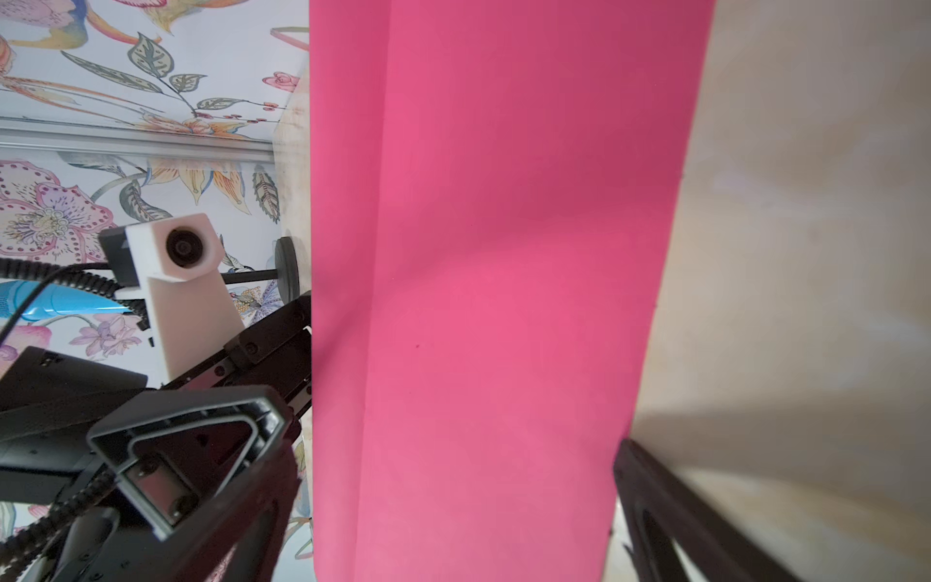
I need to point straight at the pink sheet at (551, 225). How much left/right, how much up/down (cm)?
2.8 centimeters to the right / 5.8 centimeters up.
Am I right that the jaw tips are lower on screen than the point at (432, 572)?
No.
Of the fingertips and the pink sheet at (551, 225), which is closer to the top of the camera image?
The pink sheet at (551, 225).
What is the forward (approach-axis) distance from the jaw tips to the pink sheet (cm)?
3.2 centimeters.
